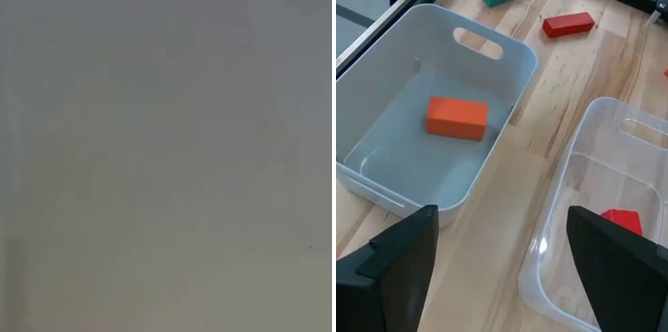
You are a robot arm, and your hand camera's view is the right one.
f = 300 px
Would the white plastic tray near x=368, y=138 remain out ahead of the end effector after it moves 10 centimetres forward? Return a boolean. true
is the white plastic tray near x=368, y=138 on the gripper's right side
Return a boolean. false
